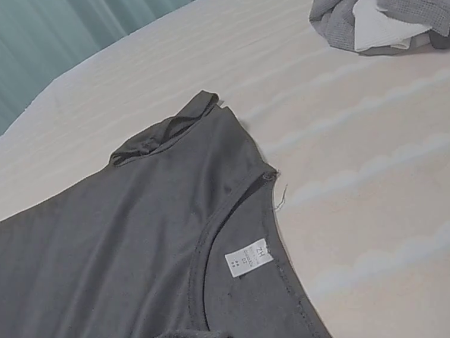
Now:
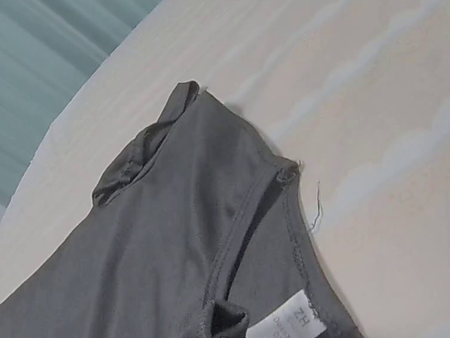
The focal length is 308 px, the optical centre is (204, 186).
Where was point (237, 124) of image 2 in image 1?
[243, 135]
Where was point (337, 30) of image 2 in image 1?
[327, 94]
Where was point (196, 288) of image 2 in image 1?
[194, 232]
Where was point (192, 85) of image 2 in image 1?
[214, 97]
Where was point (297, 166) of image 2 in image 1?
[276, 172]
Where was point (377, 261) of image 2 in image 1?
[308, 232]
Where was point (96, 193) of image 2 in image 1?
[114, 154]
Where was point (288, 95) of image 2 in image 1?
[282, 127]
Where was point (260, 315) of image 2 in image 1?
[235, 249]
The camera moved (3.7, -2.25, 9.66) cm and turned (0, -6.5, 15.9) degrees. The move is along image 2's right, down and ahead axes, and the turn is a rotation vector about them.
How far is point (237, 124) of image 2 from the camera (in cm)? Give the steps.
Same point in image 1: (243, 135)
Lens distortion: small
With the camera's turn undone = (243, 135) rotated by (0, 6.5, -15.9) degrees = (263, 120)
Parallax in x = 263 - 237 = 26 px
Pixels from centre = 263 - 204 = 59 px
Depth = (focal length * move right - pixels from centre * move ahead) / parallax = (308 * 3.7 - 59 * 9.66) / 26 = (1139.6 - 569.94) / 26 = 569.66 / 26 = 21.9 cm
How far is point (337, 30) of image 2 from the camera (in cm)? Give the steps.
Same point in image 1: (327, 94)
Lens distortion: too large to triangulate
Estimated depth ~ 20.6 cm
